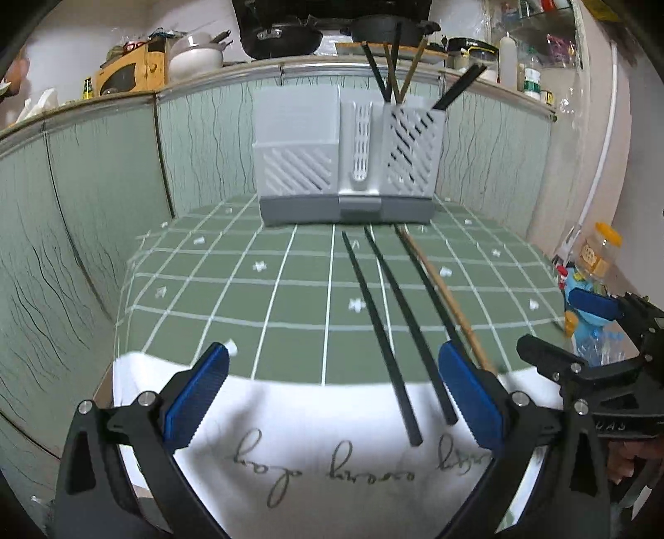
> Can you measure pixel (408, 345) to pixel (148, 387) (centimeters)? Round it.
About 20 centimeters apart.
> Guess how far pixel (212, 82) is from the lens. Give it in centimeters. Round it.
I'd estimate 54 centimeters.
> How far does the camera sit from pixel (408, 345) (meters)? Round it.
Pixel (408, 345) sits about 0.18 meters away.
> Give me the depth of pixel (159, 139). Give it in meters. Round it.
Somewhere near 0.64 meters.
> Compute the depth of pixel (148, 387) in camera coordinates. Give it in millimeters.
The camera is 136 millimeters from pixel (148, 387).
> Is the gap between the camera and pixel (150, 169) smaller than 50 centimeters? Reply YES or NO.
NO
